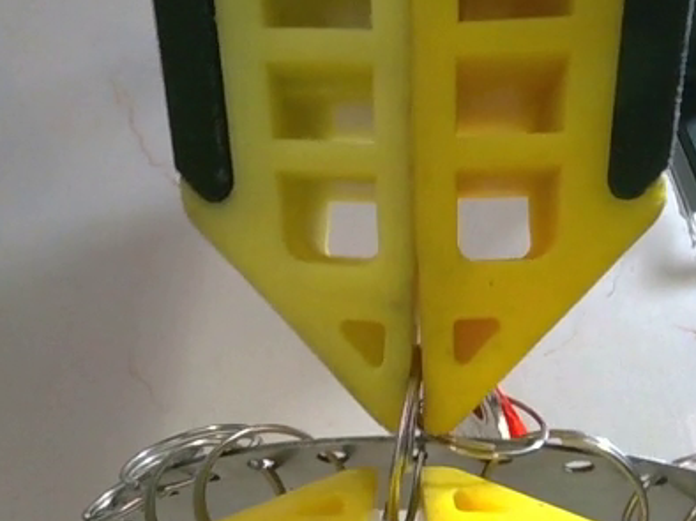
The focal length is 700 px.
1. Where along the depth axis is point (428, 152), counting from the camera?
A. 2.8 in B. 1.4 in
A
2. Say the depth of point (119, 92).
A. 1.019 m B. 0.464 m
B
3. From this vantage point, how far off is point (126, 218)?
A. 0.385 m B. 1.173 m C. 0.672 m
A
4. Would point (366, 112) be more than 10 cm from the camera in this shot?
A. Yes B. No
B
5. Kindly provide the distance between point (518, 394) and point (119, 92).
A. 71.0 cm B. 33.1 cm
B
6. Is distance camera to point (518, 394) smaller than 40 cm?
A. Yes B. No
A
